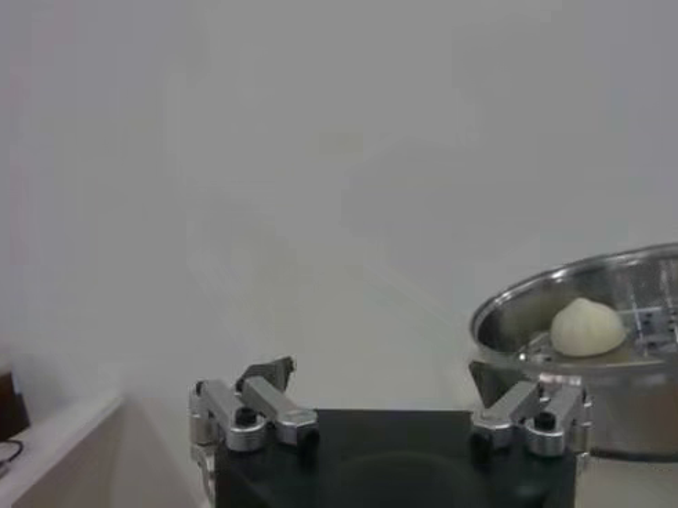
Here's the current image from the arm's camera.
Seen from the camera, the point at 413,285 lies at a depth of 685 millimeters.
Given the point at 640,256 and the point at 42,285, the farther one from the lens is the point at 42,285.
The actual distance between the point at 42,285 and the point at 640,256 is close to 818 millimeters.
